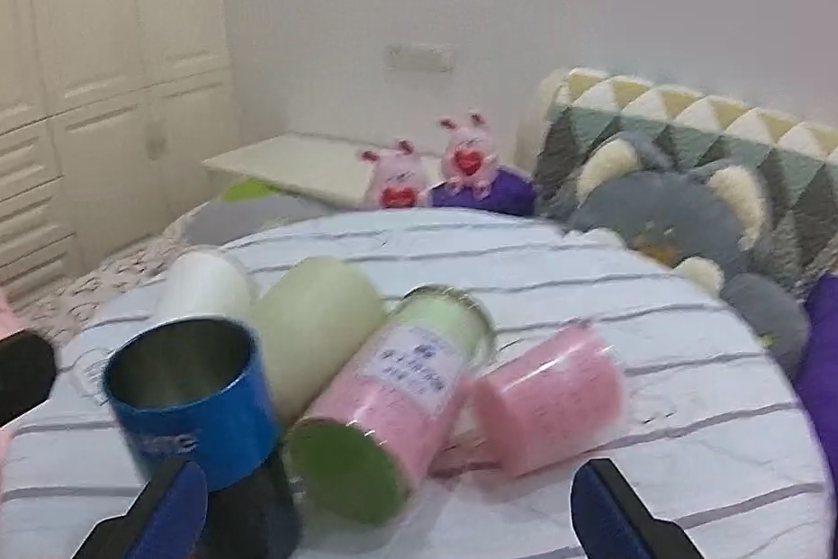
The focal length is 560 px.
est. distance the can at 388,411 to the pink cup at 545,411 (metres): 0.079
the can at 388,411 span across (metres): 0.061
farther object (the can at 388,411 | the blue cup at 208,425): can
